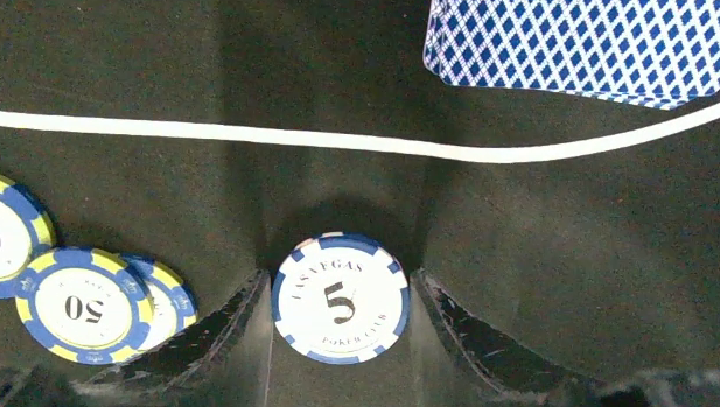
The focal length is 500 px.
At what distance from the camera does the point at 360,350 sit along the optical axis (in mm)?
151

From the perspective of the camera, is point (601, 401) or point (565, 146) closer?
point (601, 401)

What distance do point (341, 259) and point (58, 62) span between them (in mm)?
90

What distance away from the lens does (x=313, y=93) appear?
0.13m

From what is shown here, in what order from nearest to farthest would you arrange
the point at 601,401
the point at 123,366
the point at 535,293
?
1. the point at 601,401
2. the point at 123,366
3. the point at 535,293

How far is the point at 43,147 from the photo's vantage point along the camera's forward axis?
0.13 m

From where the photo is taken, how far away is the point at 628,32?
11.1cm

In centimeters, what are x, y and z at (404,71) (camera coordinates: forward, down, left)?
(13.1, -3.4, -1.1)

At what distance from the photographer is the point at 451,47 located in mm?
112

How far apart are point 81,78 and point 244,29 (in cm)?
4.5

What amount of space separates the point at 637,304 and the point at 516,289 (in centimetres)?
4.0

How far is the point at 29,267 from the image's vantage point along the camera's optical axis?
0.459 ft

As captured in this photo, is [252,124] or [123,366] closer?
[123,366]

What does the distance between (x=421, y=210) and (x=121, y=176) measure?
0.278 ft

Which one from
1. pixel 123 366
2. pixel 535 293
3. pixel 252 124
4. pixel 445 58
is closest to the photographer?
pixel 123 366

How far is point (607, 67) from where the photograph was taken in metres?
0.11

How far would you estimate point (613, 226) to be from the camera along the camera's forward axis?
0.15m

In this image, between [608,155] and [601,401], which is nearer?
[601,401]

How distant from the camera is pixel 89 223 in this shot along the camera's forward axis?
14.2 centimetres

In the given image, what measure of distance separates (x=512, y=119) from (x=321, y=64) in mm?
53

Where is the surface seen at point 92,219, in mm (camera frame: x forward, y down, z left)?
(142, 5, 77)

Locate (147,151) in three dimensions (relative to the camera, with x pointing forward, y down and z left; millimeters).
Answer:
(136, -14, 58)

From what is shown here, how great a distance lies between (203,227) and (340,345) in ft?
0.18
